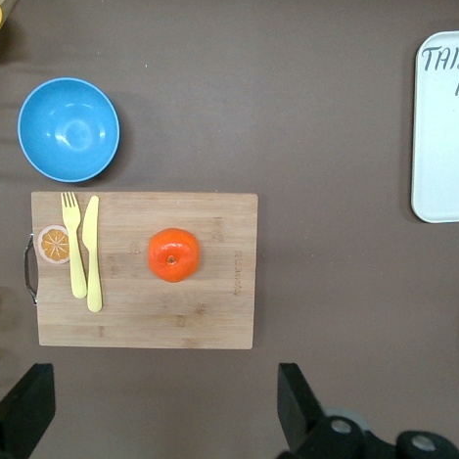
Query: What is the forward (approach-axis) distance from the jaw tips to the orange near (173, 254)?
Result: 34 centimetres
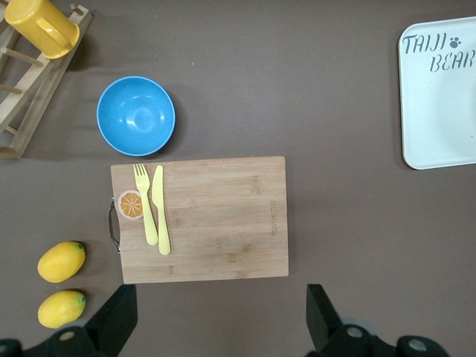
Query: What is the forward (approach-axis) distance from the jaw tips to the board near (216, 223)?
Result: 39 centimetres
